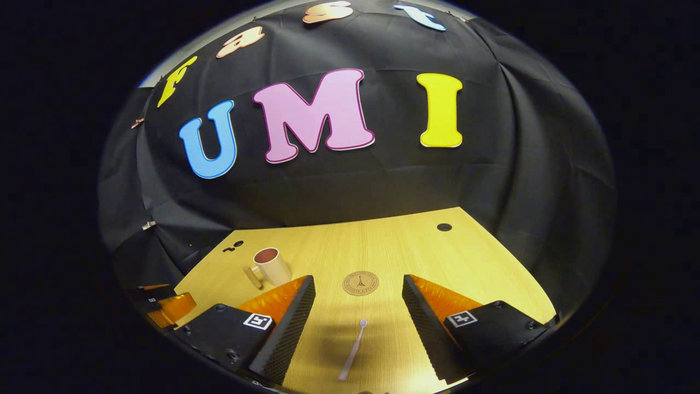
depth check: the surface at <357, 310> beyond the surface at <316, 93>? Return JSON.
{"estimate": false}
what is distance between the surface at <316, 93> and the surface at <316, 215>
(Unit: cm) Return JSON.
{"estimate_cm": 49.9}
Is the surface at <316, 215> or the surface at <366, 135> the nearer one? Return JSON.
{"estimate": "surface at <366, 135>"}
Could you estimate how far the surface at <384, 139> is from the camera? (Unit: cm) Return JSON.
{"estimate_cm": 50.6}
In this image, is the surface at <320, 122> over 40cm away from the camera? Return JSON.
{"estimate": true}
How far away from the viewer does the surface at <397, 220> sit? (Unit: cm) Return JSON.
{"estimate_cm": 63.6}
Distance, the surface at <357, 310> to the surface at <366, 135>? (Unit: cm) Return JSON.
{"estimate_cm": 52.3}
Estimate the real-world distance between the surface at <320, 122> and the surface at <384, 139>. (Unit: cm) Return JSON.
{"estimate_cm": 20.2}
